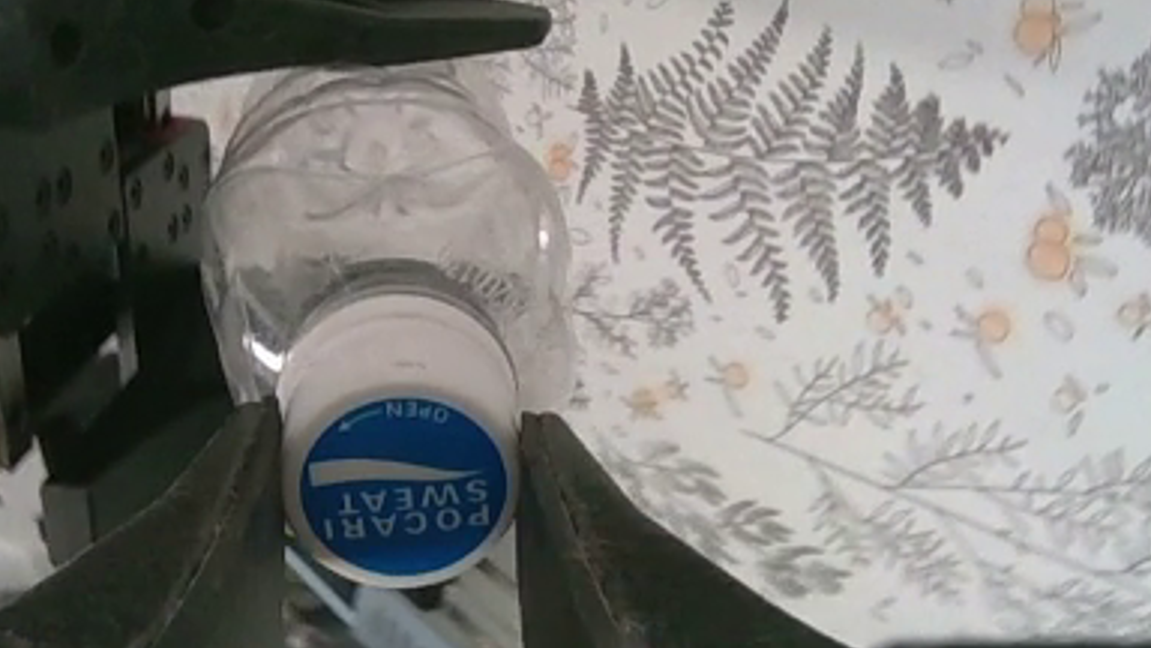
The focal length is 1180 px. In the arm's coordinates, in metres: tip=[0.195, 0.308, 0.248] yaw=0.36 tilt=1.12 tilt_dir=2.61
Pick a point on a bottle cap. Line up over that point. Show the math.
Bottle cap: at (400, 463)
Going straight down, the gripper lands at: (408, 428)
Error right in the picture ≈ 0.024 m
Error up in the picture ≈ 0.004 m
Picture right, in the arm's axes = (cos(yaw), sin(yaw)) = (cos(0.36), sin(0.36)) = (0.936, 0.352)
Picture up, in the arm's axes = (-sin(yaw), cos(yaw)) = (-0.352, 0.936)
Move = error right · picture right + error up · picture up = 0.024 · (0.936, 0.352) + 0.004 · (-0.352, 0.936) = (0.021, 0.012) m
New position = tip + move = (0.195, 0.308) + (0.021, 0.012) = (0.216, 0.320) m
Distance to move = √(0.021² + 0.012²) = 0.024 m
Lined up to begin with (within 0.02 m)? 0.024 ≥ 0.02, so no
